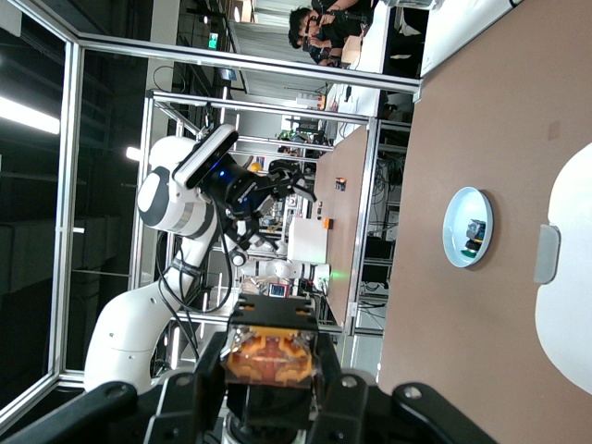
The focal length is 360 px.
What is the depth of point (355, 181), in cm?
214.3
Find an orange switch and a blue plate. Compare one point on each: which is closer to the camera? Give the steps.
Orange switch: pixel (272, 356), depth ≈ 13.1 cm
Blue plate: pixel (460, 231), depth ≈ 85.2 cm
Comparison: 13.1 < 85.2
Closer to the camera: orange switch
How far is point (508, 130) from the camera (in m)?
0.73
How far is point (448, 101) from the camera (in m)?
1.02
